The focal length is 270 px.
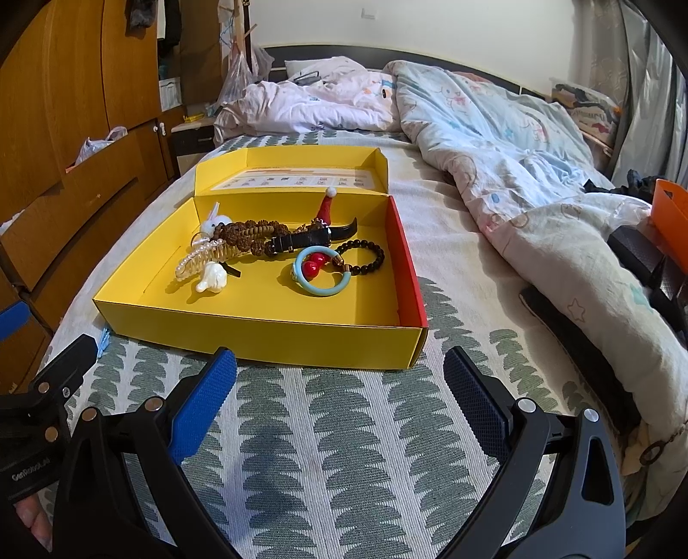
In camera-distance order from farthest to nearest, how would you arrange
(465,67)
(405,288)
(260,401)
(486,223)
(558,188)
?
(465,67) > (558,188) > (486,223) > (405,288) > (260,401)

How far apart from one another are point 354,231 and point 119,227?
3.830ft

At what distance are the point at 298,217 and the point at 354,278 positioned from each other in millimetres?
161

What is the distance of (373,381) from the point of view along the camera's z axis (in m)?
0.209

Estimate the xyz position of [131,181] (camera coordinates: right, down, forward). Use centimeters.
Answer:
(-97.8, -44.4, 91.2)

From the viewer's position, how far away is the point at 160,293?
280mm

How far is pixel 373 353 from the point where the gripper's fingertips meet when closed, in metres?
0.076

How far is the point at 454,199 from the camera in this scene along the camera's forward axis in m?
0.484

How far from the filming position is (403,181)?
52.0 cm

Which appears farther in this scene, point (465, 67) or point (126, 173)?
point (465, 67)

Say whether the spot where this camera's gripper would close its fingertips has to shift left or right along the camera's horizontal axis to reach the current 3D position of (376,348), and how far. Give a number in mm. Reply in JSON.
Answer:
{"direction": "right", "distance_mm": 26}

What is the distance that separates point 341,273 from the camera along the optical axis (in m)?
0.306

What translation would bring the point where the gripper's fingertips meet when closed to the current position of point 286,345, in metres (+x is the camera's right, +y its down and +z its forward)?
(-0.042, 0.018, 0.070)

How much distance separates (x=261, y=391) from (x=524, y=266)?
1.162ft

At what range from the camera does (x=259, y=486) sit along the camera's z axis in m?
0.147

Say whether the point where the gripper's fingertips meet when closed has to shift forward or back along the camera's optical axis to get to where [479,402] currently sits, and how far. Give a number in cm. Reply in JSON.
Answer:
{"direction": "back", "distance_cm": 5.6}

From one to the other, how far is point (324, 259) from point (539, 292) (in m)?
0.310

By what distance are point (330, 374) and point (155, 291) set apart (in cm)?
24.8

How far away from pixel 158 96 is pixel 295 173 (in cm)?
140.0

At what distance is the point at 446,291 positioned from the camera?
30.0cm

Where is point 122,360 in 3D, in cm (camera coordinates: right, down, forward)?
(-24.3, 9.4, 21.3)

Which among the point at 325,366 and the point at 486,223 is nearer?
the point at 325,366

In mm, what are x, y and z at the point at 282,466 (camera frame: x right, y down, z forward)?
(-43, 146, 162)

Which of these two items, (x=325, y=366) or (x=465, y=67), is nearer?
(x=325, y=366)

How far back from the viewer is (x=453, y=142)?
62.1 centimetres

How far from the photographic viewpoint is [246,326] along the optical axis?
188 millimetres

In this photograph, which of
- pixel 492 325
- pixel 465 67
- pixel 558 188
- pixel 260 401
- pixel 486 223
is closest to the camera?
pixel 260 401
